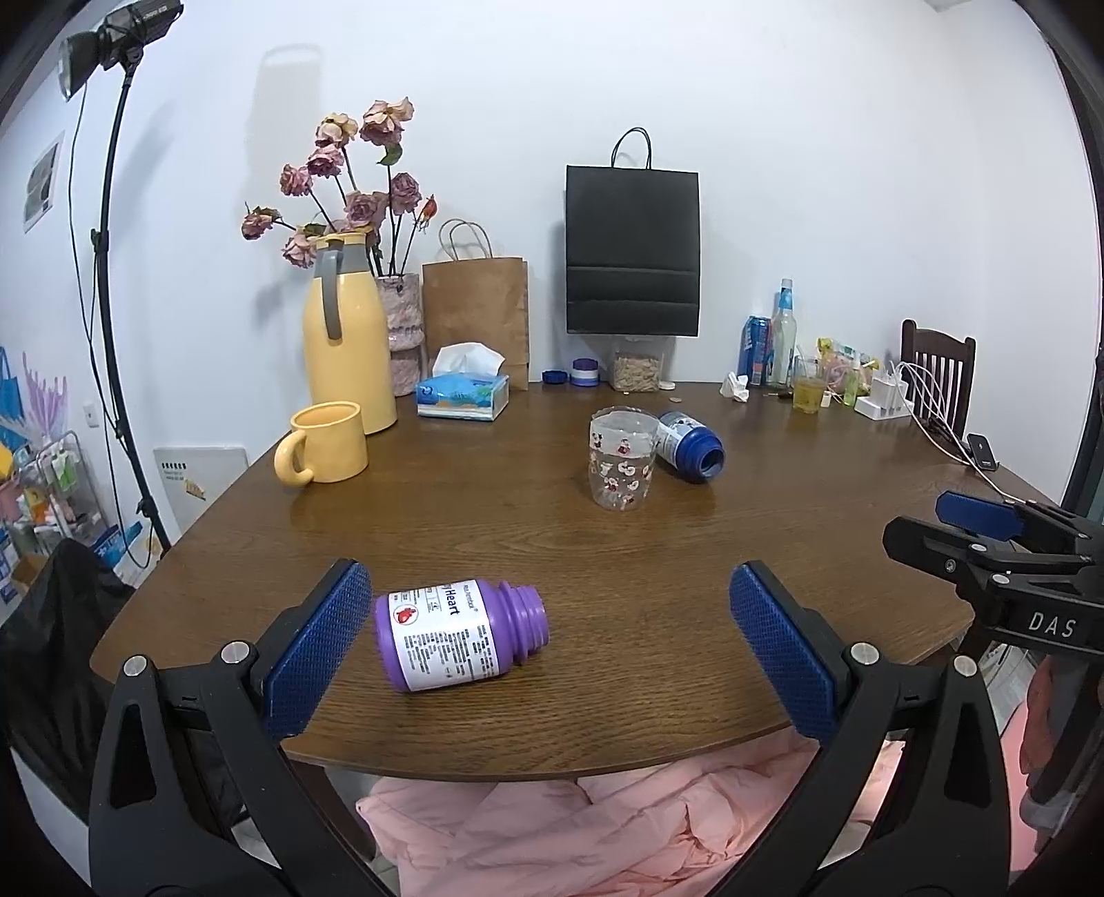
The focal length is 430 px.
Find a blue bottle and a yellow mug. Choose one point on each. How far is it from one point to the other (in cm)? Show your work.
Blue bottle: at (689, 446), depth ≈ 46.9 cm
Yellow mug: at (325, 444), depth ≈ 44.7 cm
Gap across the image ≈ 42.1 cm
Depth gap = 46.9 - 44.7 = 2.2 cm
Total distance = sqrt(gap across the image^2 + depth gap^2) = sqrt(42.1^2 + 2.2^2) = 42.2 cm
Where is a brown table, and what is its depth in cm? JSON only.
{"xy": [484, 518], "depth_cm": 41.3}
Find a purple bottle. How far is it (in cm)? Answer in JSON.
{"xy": [459, 635], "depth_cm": 20.6}
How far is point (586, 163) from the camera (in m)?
0.73
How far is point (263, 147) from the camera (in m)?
0.63
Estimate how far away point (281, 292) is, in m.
0.78
